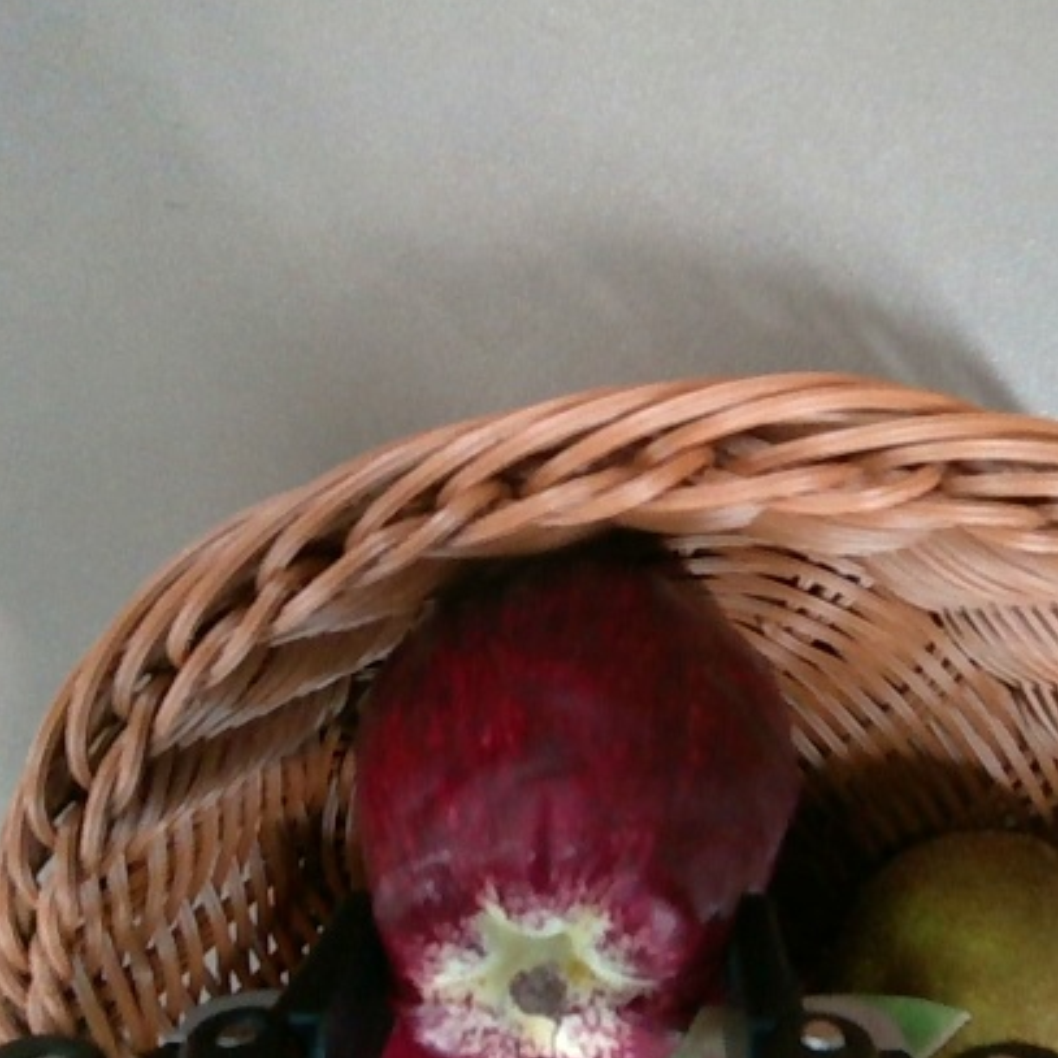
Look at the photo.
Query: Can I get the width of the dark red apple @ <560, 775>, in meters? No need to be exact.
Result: 0.06 meters
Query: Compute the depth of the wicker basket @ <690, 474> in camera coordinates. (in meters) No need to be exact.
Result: 0.12 meters
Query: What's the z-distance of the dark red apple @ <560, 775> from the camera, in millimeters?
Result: 125 millimeters
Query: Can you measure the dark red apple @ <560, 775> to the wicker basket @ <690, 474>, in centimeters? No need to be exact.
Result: 4 centimeters
